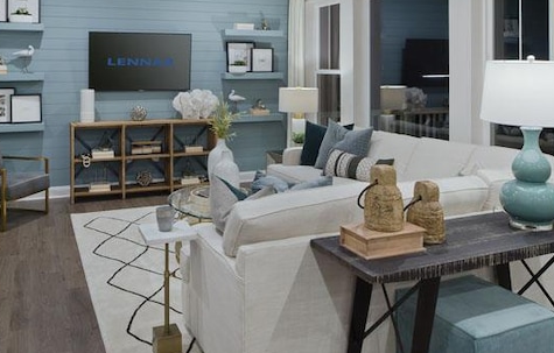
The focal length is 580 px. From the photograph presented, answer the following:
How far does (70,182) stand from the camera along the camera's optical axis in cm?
611

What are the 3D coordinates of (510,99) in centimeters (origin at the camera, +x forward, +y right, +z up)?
(239, 94, 31)

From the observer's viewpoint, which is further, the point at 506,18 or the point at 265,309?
the point at 506,18

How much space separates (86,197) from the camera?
6191 millimetres

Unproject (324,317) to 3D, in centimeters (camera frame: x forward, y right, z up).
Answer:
(230, 19, -55)

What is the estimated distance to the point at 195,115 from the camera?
21.5ft

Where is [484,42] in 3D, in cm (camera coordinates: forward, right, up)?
(464, 163, 106)

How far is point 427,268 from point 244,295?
66cm

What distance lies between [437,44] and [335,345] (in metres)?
3.58

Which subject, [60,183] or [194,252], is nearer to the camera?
[194,252]

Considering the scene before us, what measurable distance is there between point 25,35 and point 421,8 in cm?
403

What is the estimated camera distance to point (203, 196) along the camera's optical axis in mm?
4069

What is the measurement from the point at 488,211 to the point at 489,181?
146 millimetres

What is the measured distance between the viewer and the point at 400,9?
5.64 m

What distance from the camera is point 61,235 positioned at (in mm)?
4858

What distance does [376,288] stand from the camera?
2.40 meters

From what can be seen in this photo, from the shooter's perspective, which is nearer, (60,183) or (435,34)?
(435,34)

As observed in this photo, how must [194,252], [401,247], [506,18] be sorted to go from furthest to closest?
[506,18], [194,252], [401,247]

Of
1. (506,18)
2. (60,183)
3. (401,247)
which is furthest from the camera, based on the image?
(60,183)

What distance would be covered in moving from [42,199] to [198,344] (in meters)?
4.08

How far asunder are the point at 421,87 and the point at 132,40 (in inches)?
125

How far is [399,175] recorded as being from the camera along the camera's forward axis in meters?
4.79

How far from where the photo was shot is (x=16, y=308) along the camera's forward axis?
334 cm
